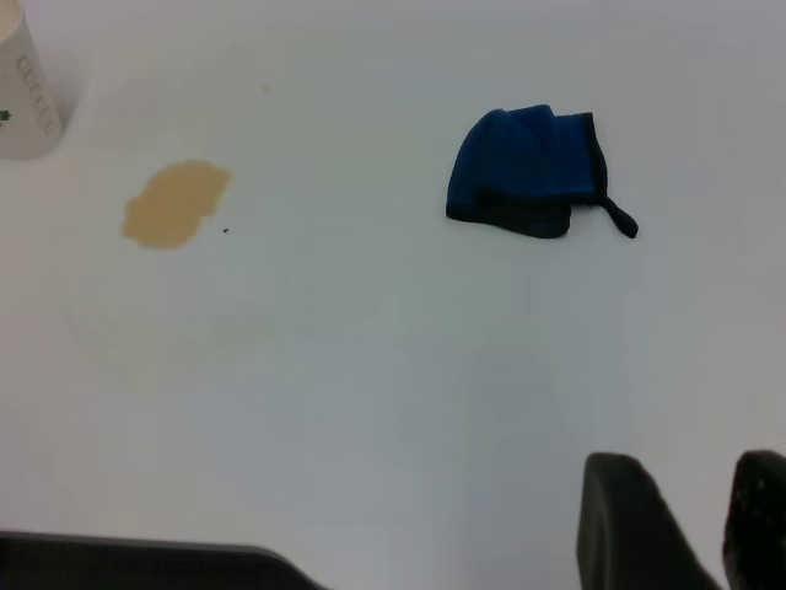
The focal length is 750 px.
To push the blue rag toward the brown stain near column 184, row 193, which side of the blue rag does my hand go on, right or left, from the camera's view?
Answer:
right
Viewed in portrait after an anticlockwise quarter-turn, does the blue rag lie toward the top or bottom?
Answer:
top
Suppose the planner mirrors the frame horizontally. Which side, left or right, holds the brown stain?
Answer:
right
